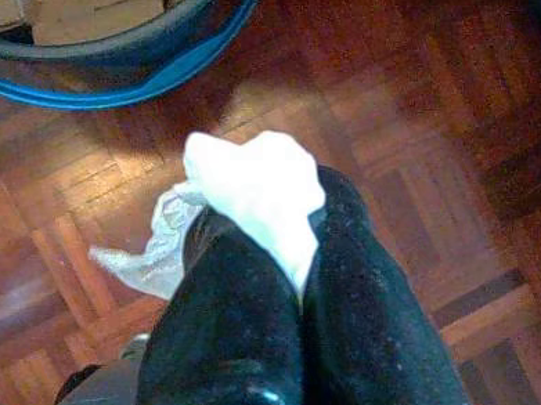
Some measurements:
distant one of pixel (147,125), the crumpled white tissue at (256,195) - Pixel (147,125).
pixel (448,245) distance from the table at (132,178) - Not in this picture.
